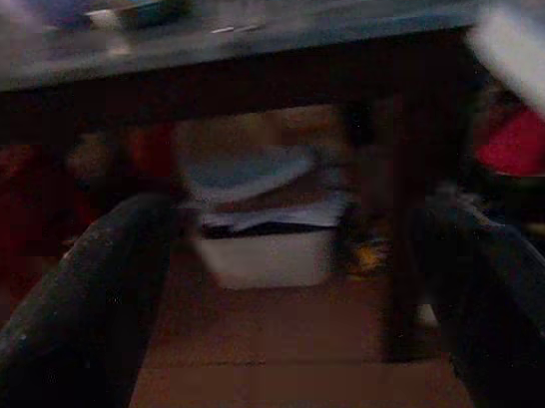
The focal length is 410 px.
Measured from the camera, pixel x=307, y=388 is 85.1 centimetres away.
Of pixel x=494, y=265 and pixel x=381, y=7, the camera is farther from pixel x=381, y=7.
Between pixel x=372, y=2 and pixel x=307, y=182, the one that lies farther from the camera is pixel x=307, y=182.
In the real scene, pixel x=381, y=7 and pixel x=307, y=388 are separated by 73.0 centimetres, point to point.
